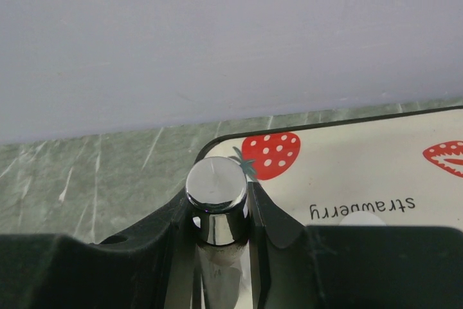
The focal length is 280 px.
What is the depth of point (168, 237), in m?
0.076
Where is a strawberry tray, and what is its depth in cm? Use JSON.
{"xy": [408, 167], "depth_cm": 30.6}
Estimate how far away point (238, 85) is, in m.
0.335
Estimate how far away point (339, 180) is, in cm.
31.0
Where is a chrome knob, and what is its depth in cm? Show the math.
Location: (215, 188)
Opposite edges: (215, 157), (218, 245)
Apparent span = √((218 - 215)² + (245 - 157)²) = 88 px
Physical span ≈ 3.5 cm
Depth = focal length · physical span / apparent span = 280 · 3.5 / 88 = 11.1 cm
